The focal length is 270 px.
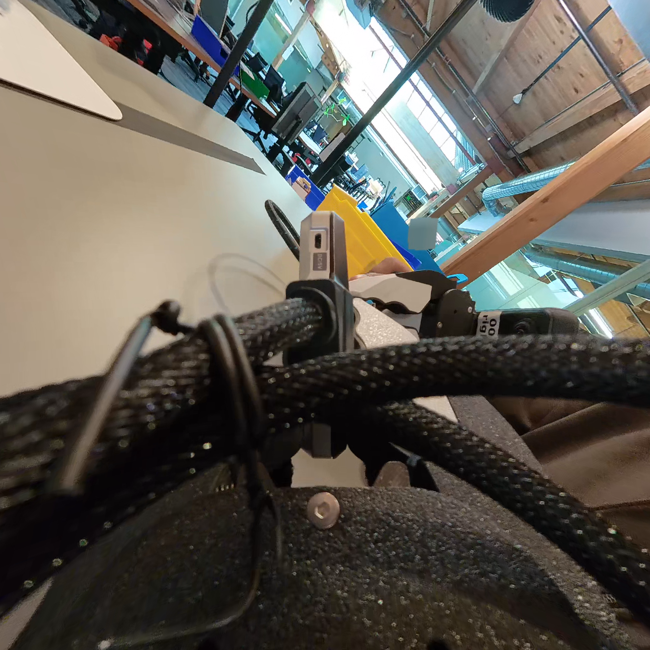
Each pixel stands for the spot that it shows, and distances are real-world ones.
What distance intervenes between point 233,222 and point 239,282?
0.11m

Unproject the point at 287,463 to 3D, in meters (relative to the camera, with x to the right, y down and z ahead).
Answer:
(-0.024, 0.091, 0.179)

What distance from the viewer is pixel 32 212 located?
15.9cm

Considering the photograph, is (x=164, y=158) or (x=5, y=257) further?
(x=164, y=158)

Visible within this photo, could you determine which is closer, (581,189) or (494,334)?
(494,334)

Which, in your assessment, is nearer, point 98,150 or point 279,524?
point 279,524

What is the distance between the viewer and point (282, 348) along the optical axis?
0.217ft

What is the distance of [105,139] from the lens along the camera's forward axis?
252 mm

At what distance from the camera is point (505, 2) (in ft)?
3.78

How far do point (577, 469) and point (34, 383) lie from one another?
0.43 meters

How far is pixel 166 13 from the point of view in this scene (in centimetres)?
158.1

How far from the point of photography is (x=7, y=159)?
0.551 ft

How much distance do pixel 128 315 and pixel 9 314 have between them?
0.05 metres

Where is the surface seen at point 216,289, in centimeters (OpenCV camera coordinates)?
(-9.5, -3.1, 24.0)

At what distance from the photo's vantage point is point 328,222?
108mm

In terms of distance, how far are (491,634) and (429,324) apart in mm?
228

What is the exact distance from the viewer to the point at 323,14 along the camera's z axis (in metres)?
4.95

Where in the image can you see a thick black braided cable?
(274,323)
